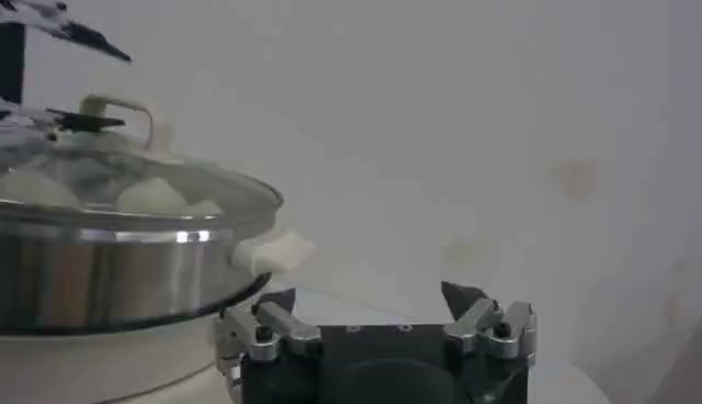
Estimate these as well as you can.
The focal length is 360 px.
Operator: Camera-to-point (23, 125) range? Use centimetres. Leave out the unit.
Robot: 27.6
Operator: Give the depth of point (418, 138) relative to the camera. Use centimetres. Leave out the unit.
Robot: 60.9
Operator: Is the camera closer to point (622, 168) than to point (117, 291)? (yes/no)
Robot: No.
